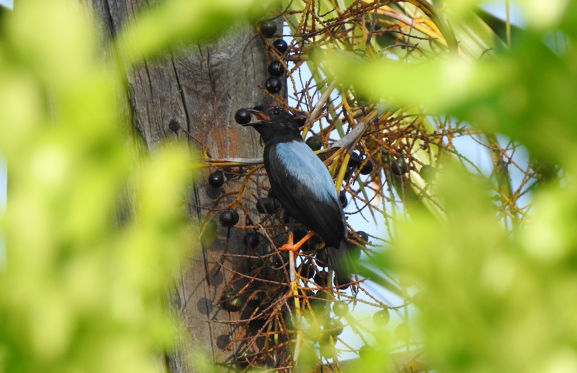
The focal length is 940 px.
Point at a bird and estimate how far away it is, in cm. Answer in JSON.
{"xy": [303, 184], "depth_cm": 61.7}
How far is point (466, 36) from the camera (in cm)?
68.4
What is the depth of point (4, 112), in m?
0.269
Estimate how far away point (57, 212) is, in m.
0.268
